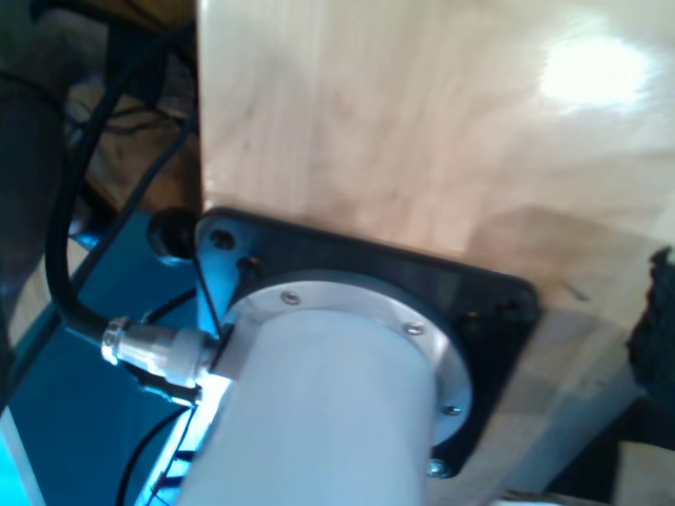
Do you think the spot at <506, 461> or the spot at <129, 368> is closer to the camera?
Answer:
the spot at <129, 368>
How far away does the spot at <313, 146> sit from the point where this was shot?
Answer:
about 23.6 cm
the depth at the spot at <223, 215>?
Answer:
about 26.3 cm
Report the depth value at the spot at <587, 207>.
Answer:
about 22.8 cm
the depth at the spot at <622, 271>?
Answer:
about 24.3 cm
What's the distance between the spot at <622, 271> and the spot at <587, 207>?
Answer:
about 3.3 cm
